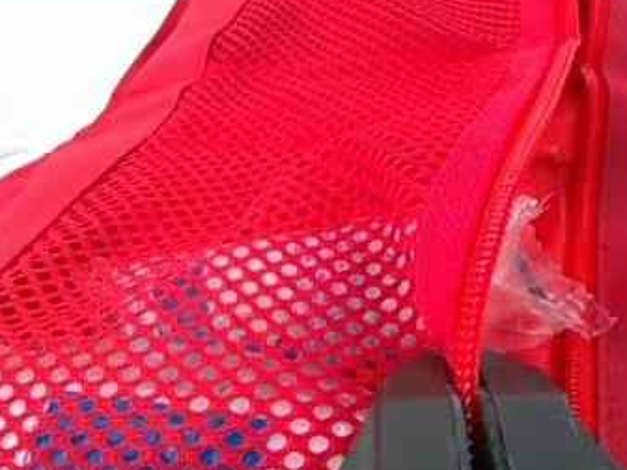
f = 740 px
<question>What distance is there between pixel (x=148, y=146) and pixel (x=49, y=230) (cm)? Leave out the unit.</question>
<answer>4.0</answer>
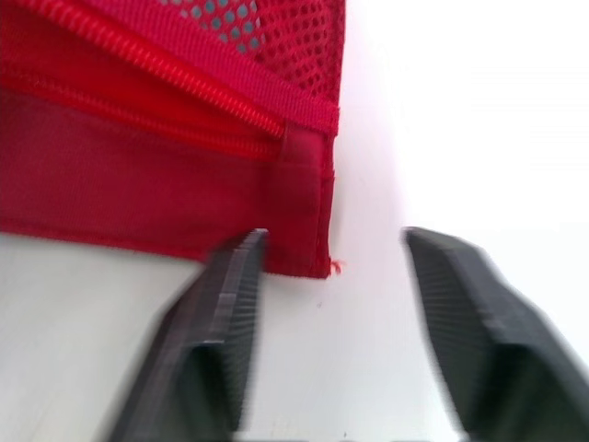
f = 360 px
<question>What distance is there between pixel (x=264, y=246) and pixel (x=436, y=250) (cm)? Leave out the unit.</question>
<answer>4.6</answer>
